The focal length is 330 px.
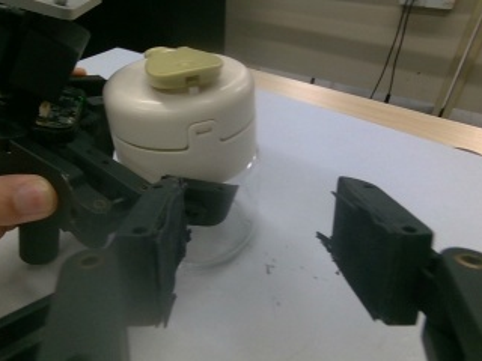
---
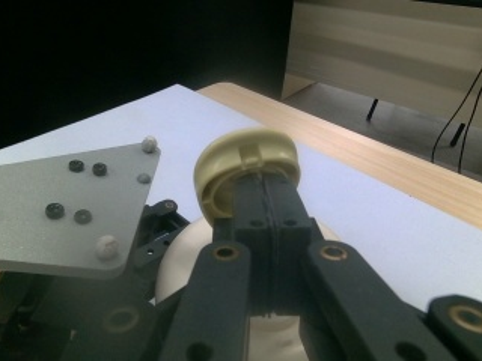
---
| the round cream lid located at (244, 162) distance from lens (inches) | 3.9 |
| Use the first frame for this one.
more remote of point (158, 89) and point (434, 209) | point (434, 209) |
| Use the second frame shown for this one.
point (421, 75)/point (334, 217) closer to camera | point (334, 217) |
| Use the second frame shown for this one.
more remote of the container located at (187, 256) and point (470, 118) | point (470, 118) |
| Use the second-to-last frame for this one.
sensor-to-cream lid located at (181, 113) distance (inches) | 5.6 |
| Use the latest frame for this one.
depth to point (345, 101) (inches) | 77.6 |
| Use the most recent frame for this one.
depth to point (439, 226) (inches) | 11.4 |
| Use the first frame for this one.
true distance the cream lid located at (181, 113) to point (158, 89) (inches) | 0.8 |
